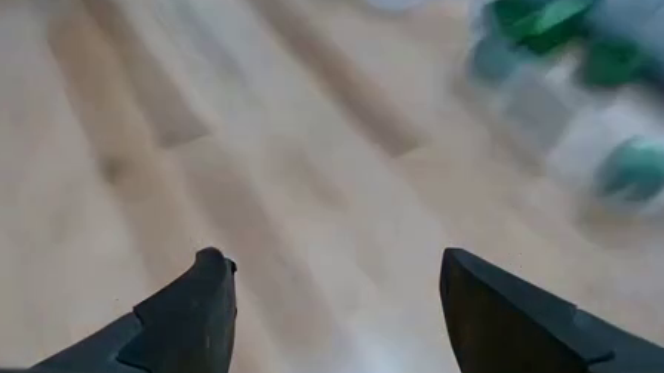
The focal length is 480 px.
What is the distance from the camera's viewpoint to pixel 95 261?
0.903 ft

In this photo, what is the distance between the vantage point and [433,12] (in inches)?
18.00

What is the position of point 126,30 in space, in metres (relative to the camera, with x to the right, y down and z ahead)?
(-0.183, -0.139, 0.413)

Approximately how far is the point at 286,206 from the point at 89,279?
12.7 cm

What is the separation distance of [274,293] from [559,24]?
30.9 cm

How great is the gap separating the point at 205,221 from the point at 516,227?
0.198 meters

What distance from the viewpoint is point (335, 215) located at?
31.0 centimetres

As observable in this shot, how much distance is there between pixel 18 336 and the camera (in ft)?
0.800

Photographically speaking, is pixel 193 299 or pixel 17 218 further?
pixel 17 218

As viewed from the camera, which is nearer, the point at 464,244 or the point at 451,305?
the point at 451,305

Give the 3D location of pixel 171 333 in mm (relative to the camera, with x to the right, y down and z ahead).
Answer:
(-23, 21, 66)

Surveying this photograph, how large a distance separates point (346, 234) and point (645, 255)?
7.25 inches

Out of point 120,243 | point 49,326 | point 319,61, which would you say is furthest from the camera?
point 319,61

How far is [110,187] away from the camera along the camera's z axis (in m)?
0.308

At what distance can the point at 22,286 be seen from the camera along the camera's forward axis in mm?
261

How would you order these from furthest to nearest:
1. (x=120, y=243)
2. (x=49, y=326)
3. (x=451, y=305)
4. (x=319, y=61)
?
(x=319, y=61) > (x=120, y=243) > (x=49, y=326) > (x=451, y=305)

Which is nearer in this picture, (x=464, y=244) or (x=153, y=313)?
(x=153, y=313)

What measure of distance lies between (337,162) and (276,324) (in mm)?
124

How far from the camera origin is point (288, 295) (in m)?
0.274

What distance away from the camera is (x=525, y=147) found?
0.359 metres

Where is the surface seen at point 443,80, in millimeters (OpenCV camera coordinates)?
(89, -86, 398)

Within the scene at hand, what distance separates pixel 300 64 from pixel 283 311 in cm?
21.6

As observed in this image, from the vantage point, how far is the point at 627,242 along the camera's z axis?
0.315 m
